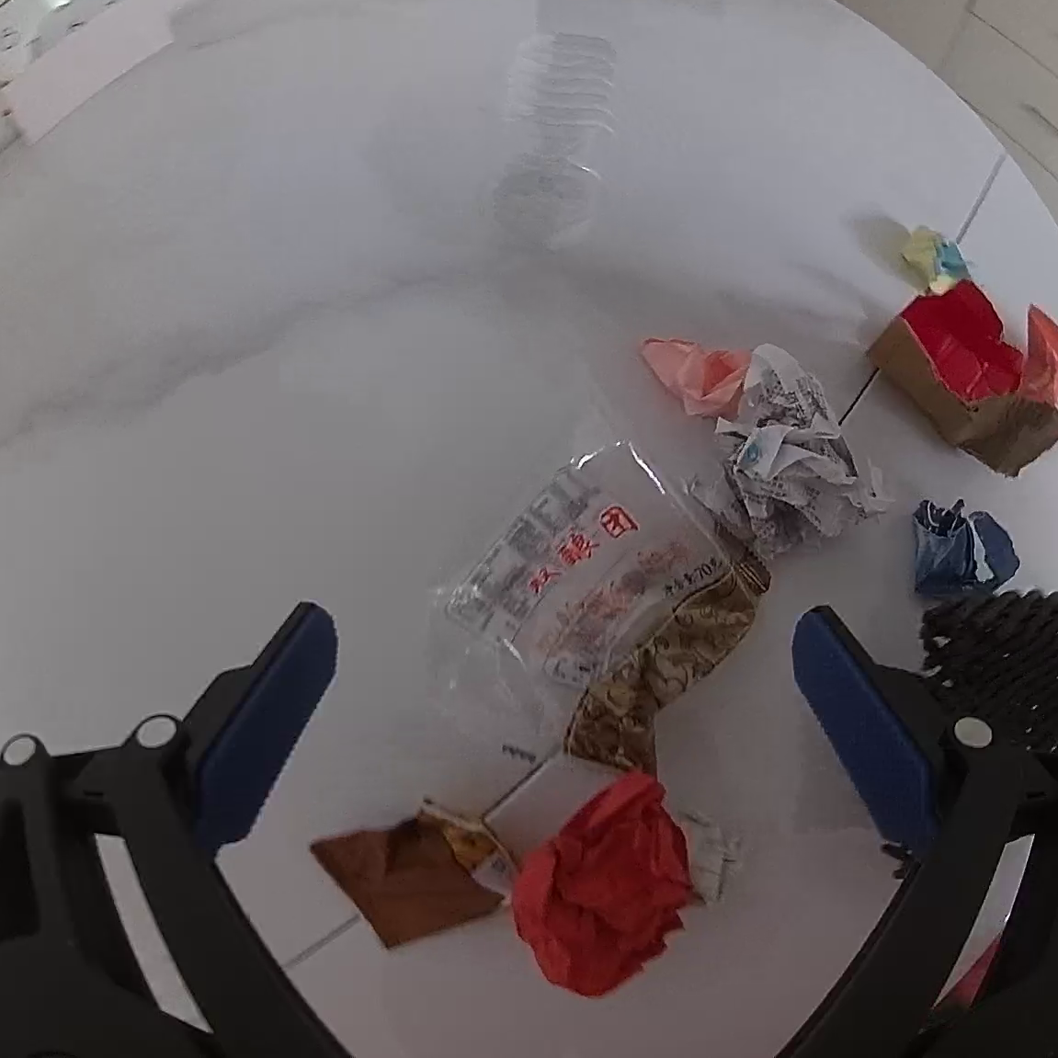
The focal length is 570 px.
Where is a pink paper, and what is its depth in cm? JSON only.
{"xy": [699, 375], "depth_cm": 18.9}
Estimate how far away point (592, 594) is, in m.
0.158
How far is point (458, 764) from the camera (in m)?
0.151
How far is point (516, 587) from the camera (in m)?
0.163
